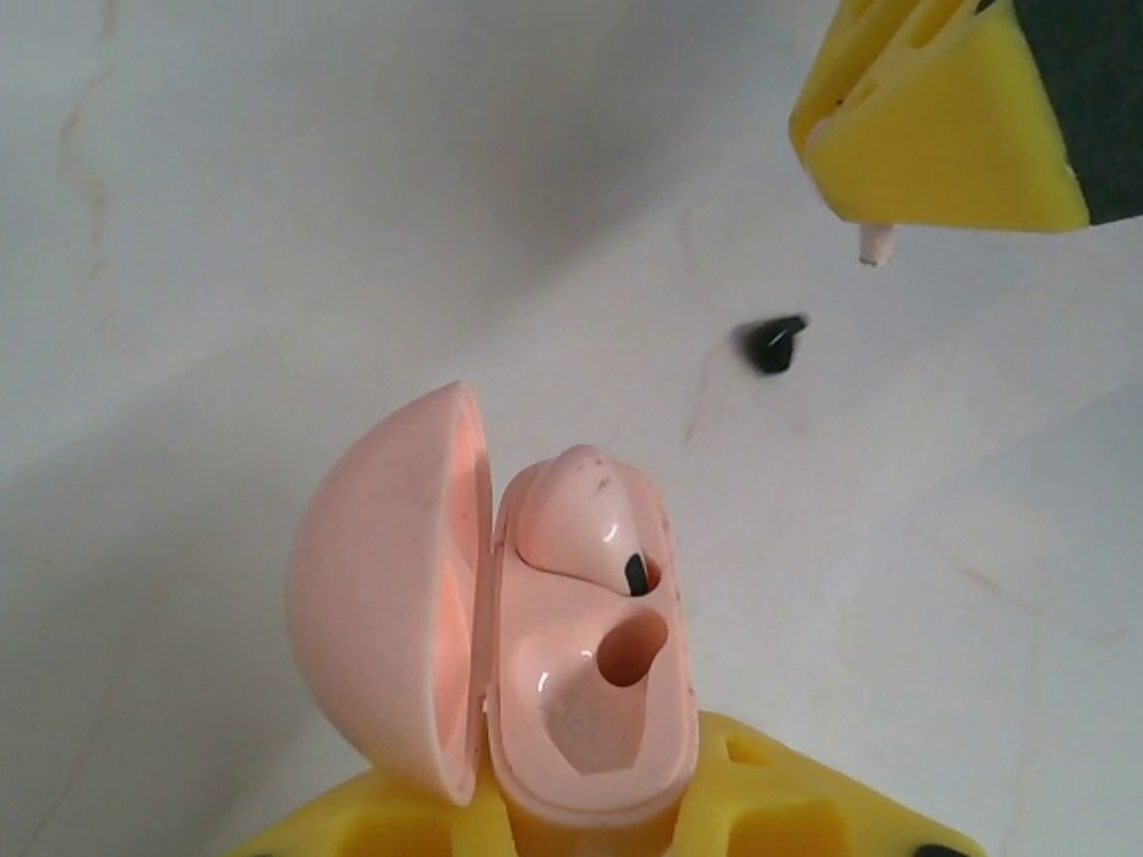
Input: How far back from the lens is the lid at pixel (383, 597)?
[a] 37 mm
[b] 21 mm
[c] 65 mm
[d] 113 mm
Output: [c]
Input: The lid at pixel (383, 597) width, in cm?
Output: 2.0 cm
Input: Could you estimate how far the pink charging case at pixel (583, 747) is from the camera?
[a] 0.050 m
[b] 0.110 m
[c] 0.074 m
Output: [c]
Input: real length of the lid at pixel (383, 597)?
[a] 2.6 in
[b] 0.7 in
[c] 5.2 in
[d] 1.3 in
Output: [d]
